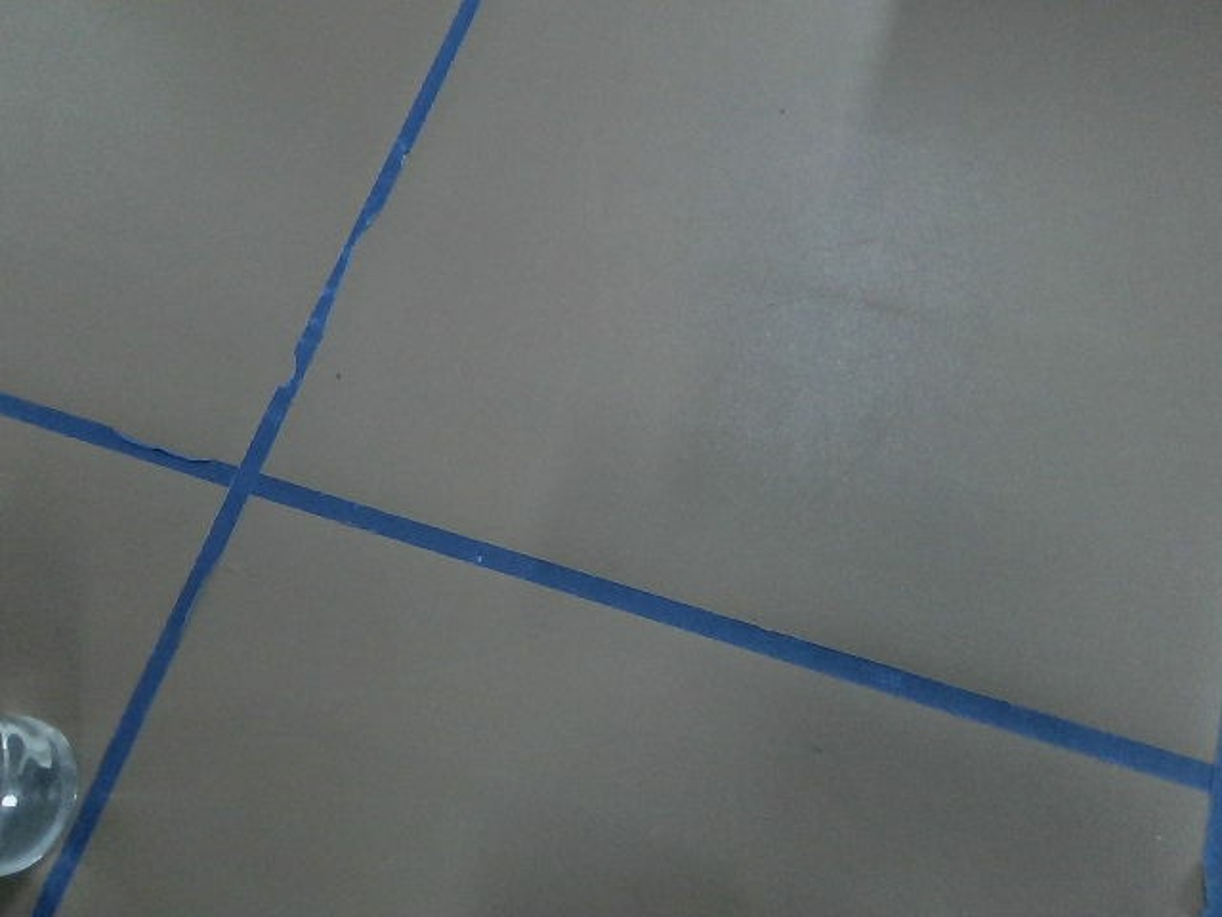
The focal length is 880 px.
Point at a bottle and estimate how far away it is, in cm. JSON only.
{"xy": [35, 753], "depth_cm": 34.6}
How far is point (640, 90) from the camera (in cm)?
43.2
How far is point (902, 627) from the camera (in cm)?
34.1
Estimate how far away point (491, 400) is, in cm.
38.7
